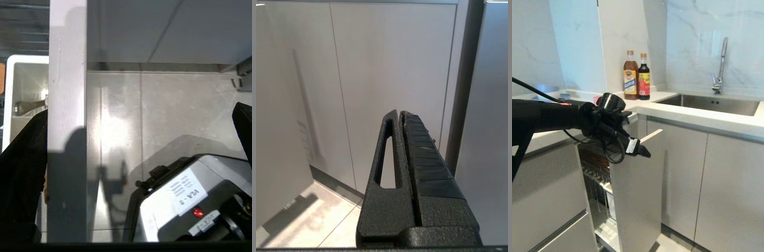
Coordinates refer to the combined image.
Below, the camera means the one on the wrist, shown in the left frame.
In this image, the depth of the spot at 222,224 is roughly 26 inches.
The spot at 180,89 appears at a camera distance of 35 inches.
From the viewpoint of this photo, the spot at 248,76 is 32 inches away.
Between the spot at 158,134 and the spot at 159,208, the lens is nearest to the spot at 159,208.
